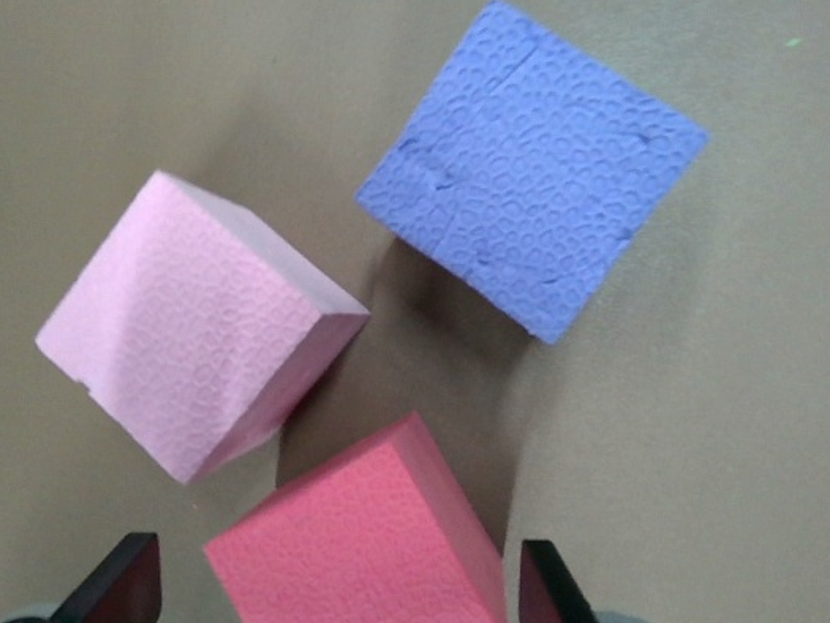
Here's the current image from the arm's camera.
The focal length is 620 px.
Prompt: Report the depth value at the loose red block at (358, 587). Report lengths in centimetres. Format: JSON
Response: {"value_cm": 15.6}

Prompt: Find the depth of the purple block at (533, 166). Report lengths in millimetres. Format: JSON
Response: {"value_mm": 145}

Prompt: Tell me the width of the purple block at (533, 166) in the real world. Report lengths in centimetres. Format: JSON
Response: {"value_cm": 6.0}

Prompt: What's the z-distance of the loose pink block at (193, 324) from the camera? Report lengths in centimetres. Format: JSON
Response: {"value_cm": 15.9}

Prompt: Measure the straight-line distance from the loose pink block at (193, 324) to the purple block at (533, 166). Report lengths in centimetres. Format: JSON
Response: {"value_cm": 9.4}

